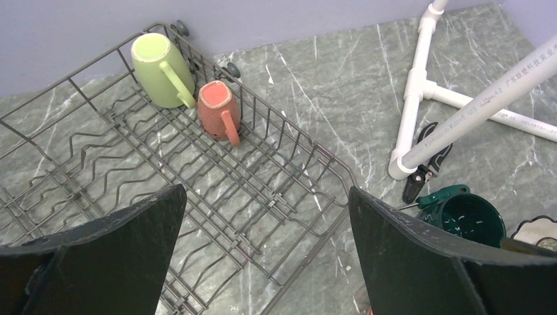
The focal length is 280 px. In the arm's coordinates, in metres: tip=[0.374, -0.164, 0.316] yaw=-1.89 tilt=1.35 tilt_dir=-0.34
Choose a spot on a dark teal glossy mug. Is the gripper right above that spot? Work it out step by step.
Dark teal glossy mug: pixel (465, 216)
Spot straight below the gripper: (257, 262)
Error right in the image ≈ 0.306 m
Error up in the image ≈ 0.063 m
Image right, in the arm's axes = (cos(yaw), sin(yaw)) = (cos(-1.89), sin(-1.89)) = (-0.314, -0.949)
Image up, in the arm's axes = (-sin(yaw), cos(yaw)) = (0.949, -0.314)
Move = error right × image right + error up × image up = 0.306 × (-0.314, -0.949) + 0.063 × (0.949, -0.314) = (-0.036, -0.310) m
Goal = tip + move = (0.374, -0.164) + (-0.036, -0.310) = (0.338, -0.474) m
Length of the move = √((-0.036)² + (-0.310)²) = 0.312 m
Lined up (within 0.02 m)? 0.312 ≥ 0.02, so no
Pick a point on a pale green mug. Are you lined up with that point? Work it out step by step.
Pale green mug: pixel (163, 75)
Spot straight below the gripper: (257, 262)
Error right in the image ≈ -0.155 m
Error up in the image ≈ 0.253 m
Image right, in the arm's axes = (cos(yaw), sin(yaw)) = (cos(-1.89), sin(-1.89)) = (-0.314, -0.949)
Image up, in the arm's axes = (-sin(yaw), cos(yaw)) = (0.949, -0.314)
Move = error right × image right + error up × image up = -0.155 × (-0.314, -0.949) + 0.253 × (0.949, -0.314) = (0.289, 0.068) m
Goal = tip + move = (0.374, -0.164) + (0.289, 0.068) = (0.663, -0.096) m
Length of the move = √(0.289² + 0.068²) = 0.297 m
Lined up (within 0.02 m)? 0.297 ≥ 0.02, so no
